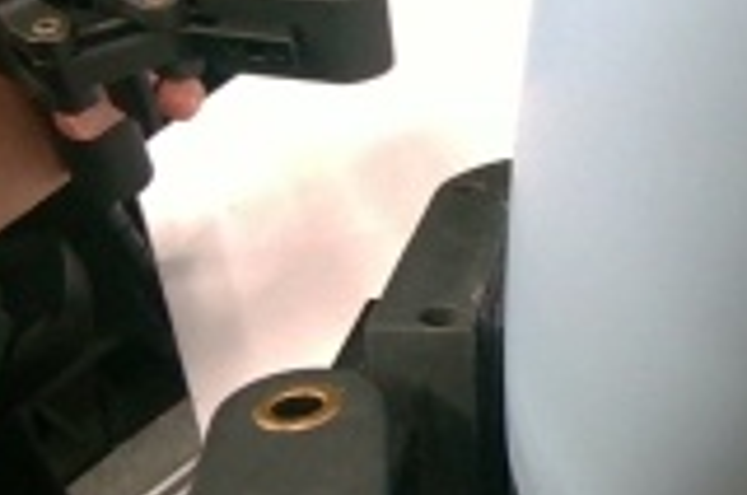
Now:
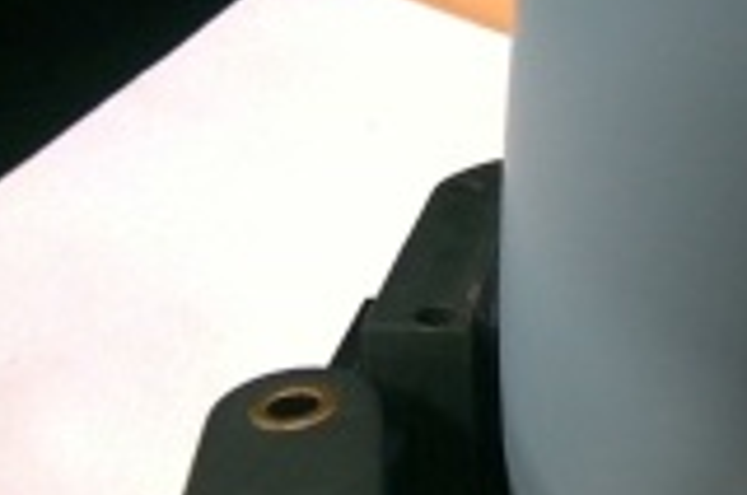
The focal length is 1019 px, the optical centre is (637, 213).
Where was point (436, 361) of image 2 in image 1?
on the gripper
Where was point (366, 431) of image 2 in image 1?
on the gripper
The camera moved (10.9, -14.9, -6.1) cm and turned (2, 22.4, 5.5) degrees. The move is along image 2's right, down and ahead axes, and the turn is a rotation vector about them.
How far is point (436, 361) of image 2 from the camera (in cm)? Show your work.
Same point in image 1: it moves with the camera, so can't triangulate
Estimated depth ≈ 8.1 cm
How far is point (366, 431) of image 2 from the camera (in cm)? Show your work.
Same point in image 1: it moves with the camera, so can't triangulate
Estimated depth ≈ 7.2 cm
